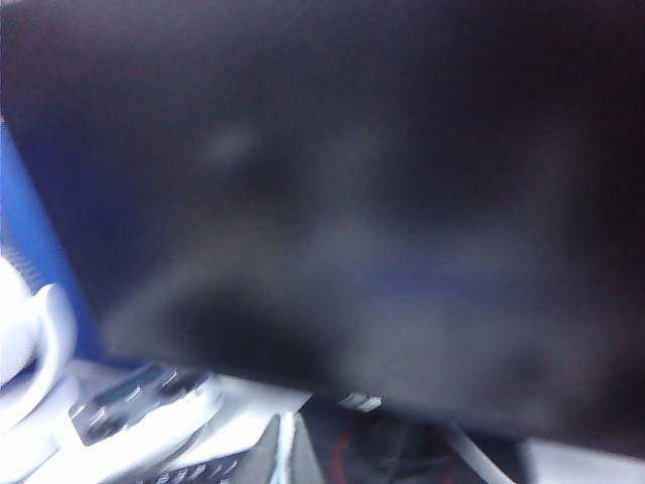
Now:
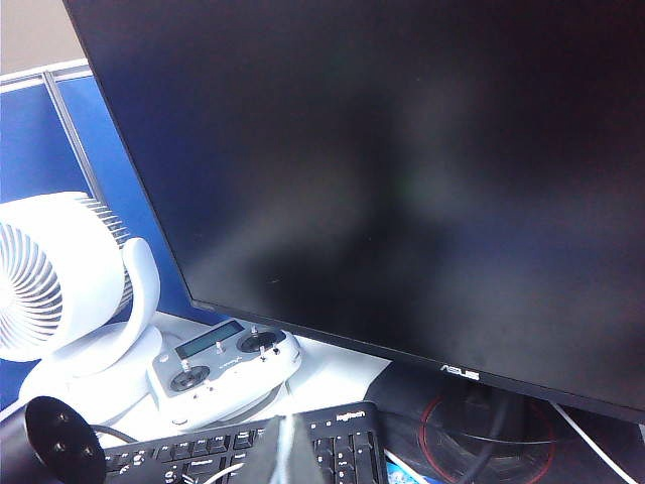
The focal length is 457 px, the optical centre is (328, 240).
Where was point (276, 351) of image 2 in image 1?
[198, 392]
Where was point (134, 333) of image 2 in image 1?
[47, 383]
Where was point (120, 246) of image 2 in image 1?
[33, 294]
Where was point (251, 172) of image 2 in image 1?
[167, 223]
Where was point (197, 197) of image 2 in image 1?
[114, 245]
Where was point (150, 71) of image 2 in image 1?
[67, 128]
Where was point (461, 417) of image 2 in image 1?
[372, 443]
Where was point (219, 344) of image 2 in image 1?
[139, 389]
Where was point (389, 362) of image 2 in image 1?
[310, 395]
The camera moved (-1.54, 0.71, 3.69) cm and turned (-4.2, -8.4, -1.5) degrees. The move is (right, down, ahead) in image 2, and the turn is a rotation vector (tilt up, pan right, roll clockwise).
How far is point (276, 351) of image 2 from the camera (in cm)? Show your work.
In image 1: (198, 392)
Lens distortion: small
With the camera's turn undone = (198, 392) rotated by (4.2, 8.4, 1.5) degrees = (267, 349)
Parallax in x = 267 - 276 = -9 px, too small to triangulate
Depth ≈ 54.3 cm
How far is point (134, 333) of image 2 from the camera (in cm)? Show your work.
In image 1: (47, 383)
Lens distortion: small
With the camera's turn undone = (47, 383) rotated by (4.2, 8.4, 1.5) degrees = (134, 332)
Parallax in y = 332 - 333 = -1 px, too small to triangulate
Depth ≈ 65.1 cm
